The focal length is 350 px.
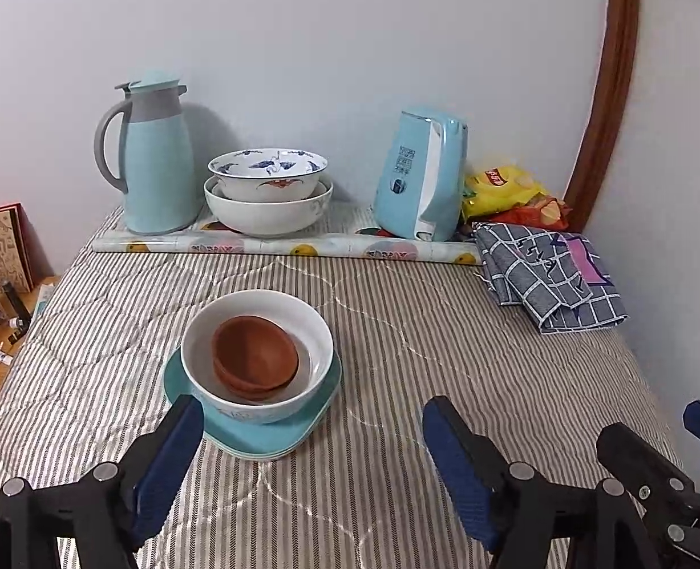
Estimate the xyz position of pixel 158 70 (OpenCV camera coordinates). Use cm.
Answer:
(-31.0, -37.3, 44.9)

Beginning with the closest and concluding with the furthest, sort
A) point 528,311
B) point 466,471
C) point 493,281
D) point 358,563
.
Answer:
point 466,471 < point 358,563 < point 528,311 < point 493,281

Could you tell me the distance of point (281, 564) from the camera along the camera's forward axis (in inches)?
7.62

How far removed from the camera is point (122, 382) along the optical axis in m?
0.288

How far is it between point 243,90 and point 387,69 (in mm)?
245

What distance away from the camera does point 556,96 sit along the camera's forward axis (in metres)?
0.565

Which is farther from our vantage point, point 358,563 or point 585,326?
point 585,326

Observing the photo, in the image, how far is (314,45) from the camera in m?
0.480

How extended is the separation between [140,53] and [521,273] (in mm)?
694

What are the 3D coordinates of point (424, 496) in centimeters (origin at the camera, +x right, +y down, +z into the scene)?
(6.7, 17.6, 25.3)

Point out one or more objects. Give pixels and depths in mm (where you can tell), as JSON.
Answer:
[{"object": "brown bowl", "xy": [255, 351], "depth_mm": 284}, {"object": "teal kettle", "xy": [425, 176], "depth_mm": 489}, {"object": "teal thermos jug", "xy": [153, 152], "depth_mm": 417}, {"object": "white bowl", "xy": [312, 344], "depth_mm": 294}, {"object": "folded checked cloth", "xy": [547, 277]}]

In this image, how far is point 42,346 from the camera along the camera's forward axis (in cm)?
29.2

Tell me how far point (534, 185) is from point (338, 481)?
580 millimetres

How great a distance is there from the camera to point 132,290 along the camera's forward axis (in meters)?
0.389

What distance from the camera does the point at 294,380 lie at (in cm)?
27.6

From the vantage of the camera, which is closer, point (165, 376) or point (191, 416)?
point (191, 416)

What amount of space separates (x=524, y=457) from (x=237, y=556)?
27.6 centimetres

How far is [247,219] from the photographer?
0.447 meters
